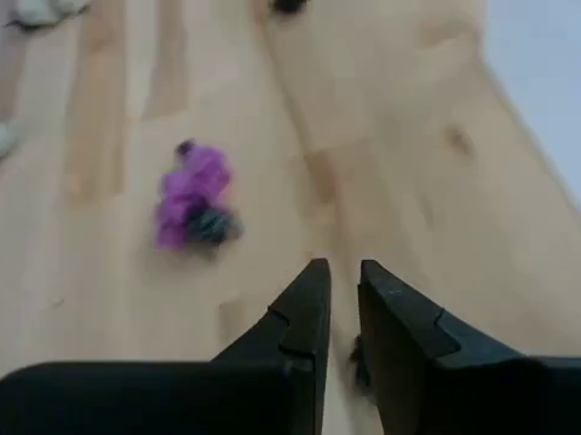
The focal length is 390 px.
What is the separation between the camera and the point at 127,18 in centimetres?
31.1

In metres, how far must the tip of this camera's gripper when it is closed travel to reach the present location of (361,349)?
0.051

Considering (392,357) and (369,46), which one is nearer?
(392,357)

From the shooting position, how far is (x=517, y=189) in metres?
0.163

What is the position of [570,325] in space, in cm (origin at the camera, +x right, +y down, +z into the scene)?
(9.9, 3.8, 13.3)

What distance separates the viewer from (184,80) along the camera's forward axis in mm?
255

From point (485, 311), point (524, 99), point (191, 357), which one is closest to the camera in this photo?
point (485, 311)

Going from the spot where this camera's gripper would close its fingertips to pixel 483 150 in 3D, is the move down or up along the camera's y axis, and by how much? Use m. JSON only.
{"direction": "up", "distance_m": 0.049}

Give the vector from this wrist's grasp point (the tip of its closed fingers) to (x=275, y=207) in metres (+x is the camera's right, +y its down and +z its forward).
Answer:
(-0.023, -0.024, 0.081)

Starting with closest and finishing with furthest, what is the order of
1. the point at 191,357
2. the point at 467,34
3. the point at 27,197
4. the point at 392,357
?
the point at 392,357 → the point at 191,357 → the point at 467,34 → the point at 27,197

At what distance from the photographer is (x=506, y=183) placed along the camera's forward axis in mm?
165

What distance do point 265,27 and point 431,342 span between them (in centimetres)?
25.1

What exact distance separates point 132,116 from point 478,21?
0.699 feet

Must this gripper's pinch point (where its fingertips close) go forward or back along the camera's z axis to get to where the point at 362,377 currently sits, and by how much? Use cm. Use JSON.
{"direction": "forward", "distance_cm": 3.4}

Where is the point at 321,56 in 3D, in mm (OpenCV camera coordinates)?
(19, -97, 235)

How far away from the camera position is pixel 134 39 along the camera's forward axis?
0.963 feet

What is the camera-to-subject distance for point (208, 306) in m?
0.172

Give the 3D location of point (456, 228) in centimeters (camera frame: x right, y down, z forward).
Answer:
(7.0, 0.5, 16.1)

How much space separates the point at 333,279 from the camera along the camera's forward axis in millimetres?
164

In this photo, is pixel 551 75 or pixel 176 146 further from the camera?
pixel 176 146

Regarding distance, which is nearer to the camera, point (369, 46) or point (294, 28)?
point (369, 46)

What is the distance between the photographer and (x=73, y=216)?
219 mm

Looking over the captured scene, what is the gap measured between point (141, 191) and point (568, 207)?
7.98 inches

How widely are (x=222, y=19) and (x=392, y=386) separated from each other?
275mm

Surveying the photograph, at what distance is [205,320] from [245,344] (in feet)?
0.371

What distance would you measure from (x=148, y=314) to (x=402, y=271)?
11.2 cm

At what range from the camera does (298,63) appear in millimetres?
236
